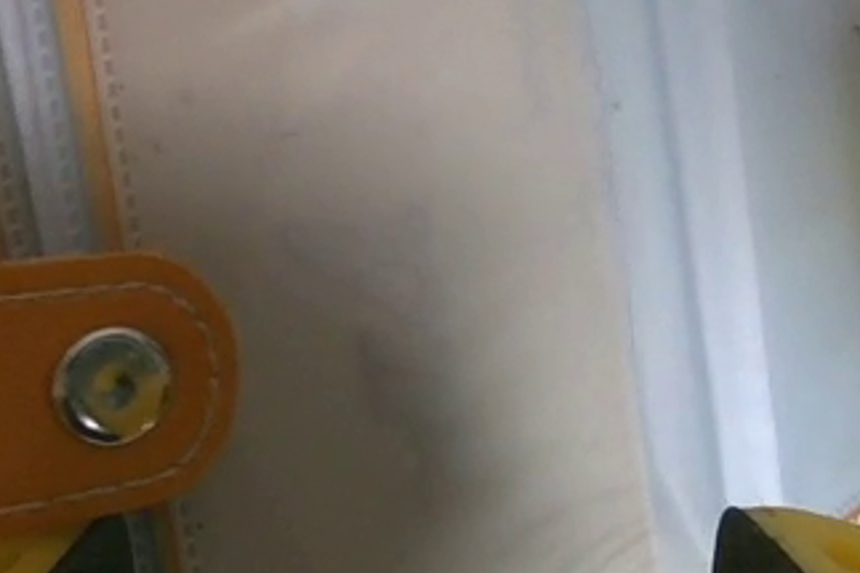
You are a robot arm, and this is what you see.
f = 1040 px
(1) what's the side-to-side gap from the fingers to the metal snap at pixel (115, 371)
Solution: left by 26 mm
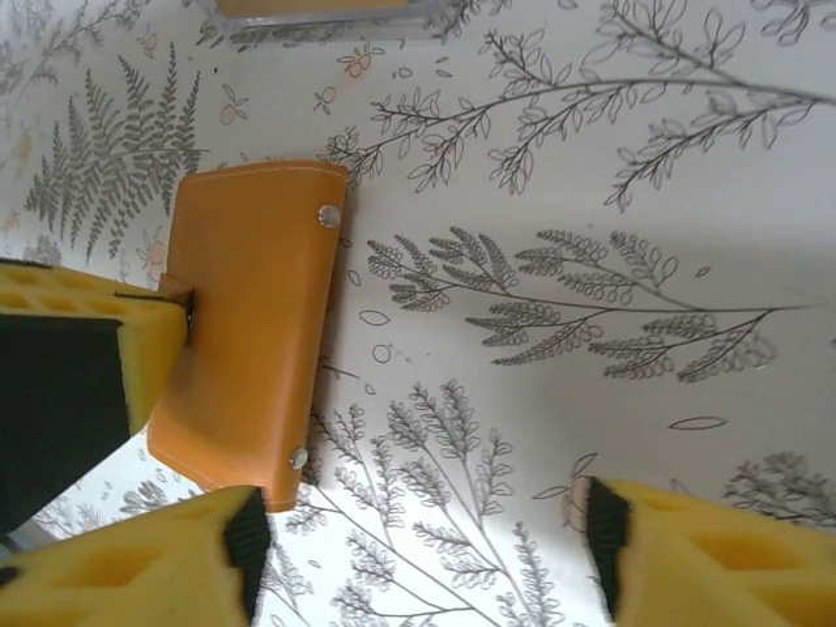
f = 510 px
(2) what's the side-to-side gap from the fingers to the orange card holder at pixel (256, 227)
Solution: left by 52 mm
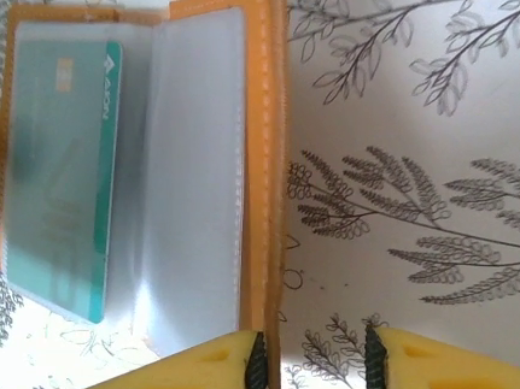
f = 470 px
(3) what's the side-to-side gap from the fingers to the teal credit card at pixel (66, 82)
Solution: left by 76 mm
